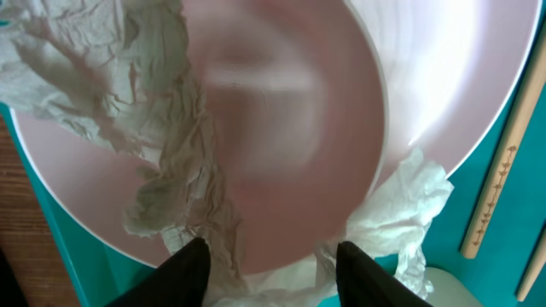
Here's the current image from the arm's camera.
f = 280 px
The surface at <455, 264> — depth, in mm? Estimated at 173 millimeters.
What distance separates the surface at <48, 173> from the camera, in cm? It's roughly 9.7 centimeters from the lens.
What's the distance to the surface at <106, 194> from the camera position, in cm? Its depth is about 10.9 centimeters.
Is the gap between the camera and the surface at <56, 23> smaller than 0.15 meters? Yes
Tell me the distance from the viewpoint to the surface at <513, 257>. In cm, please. 17.0 centimeters.
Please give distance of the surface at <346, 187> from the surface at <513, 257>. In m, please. I'd say 0.144 meters.
